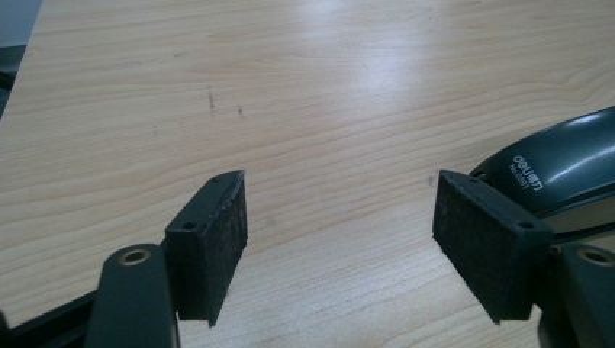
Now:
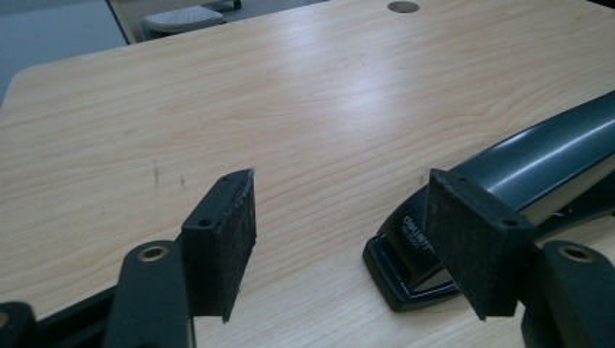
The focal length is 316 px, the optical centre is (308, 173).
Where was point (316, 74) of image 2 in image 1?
[379, 22]
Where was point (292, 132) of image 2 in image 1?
[356, 76]
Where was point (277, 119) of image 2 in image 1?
[340, 61]
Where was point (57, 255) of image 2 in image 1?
[108, 168]
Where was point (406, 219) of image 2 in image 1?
[516, 165]
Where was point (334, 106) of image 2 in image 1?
[400, 56]
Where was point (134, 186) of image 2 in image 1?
[187, 109]
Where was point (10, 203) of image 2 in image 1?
[55, 110]
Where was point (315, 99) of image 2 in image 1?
[379, 46]
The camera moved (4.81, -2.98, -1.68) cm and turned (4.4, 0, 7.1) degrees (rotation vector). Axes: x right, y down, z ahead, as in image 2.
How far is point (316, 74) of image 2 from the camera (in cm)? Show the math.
In image 1: (379, 22)
Lens distortion: small
Without the rotation = (379, 22) rotated by (-4.4, 0, -7.1) degrees = (360, 44)
Disparity in x = 360 − 316 = 44 px
Pixels from centre = 360 − 308 = 52 px
Depth = (focal length × move right − pixels from centre × move ahead) ÷ disparity = (316 × 4.81 − 52 × (-1.68)) ÷ 44 = (1519.96 − (-87.36)) ÷ 44 = 1607.32 ÷ 44 = 36.5 cm
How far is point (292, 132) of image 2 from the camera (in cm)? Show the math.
In image 1: (356, 76)
Lens distortion: small
Without the rotation = (356, 76) rotated by (-4.4, 0, -7.1) degrees = (344, 97)
Disparity in x = 344 − 292 = 52 px
Pixels from centre = 344 − 308 = 36 px
Depth = (focal length × move right − pixels from centre × move ahead) ÷ disparity = (316 × 4.81 − 36 × (-1.68)) ÷ 52 = (1519.96 − (-60.48)) ÷ 52 = 1580.44 ÷ 52 = 30.4 cm
